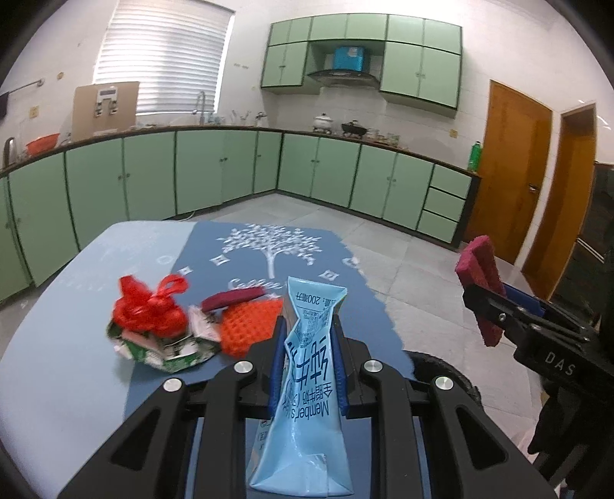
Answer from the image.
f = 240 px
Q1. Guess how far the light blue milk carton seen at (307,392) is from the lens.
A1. I'd say 8.2 centimetres.

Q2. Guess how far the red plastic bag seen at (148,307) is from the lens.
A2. I'd say 18.7 centimetres.

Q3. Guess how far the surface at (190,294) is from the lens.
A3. I'd say 30.3 centimetres.

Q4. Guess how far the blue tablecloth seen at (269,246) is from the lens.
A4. I'd say 45.4 centimetres.

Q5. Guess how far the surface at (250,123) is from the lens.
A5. I'd say 247.6 centimetres.

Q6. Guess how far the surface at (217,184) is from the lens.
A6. I'd say 190.3 centimetres.

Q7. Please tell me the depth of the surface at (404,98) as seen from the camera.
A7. Its depth is about 176.1 centimetres.

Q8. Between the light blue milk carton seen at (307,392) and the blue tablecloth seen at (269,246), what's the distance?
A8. They're about 38.8 centimetres apart.

